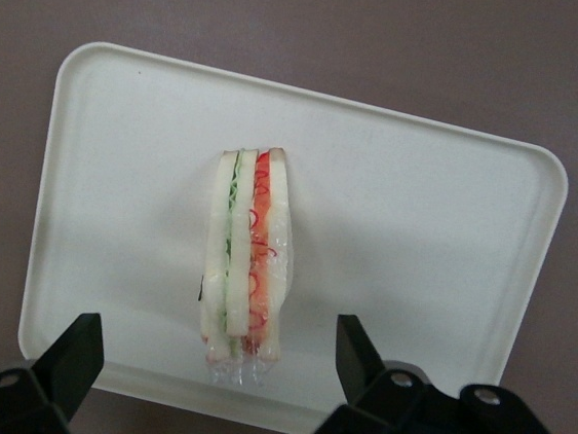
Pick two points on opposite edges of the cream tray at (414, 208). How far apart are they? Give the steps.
Physical size ≈ 38.1 cm
Opposite edges: (38, 200), (523, 316)
Size in the image = √((523 − 38)² + (316 − 200)²) = 499 px
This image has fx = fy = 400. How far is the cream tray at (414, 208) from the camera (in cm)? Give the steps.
Distance from the camera = focal length × physical size / size in the image = 400 × 38.1 / 499 = 30.5 cm
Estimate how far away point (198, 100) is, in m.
0.293
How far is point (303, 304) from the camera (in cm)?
31.1
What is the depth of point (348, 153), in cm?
29.4
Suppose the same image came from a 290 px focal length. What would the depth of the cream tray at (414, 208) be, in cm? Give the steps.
Distance from the camera = focal length × physical size / size in the image = 290 × 38.1 / 499 = 22.1 cm
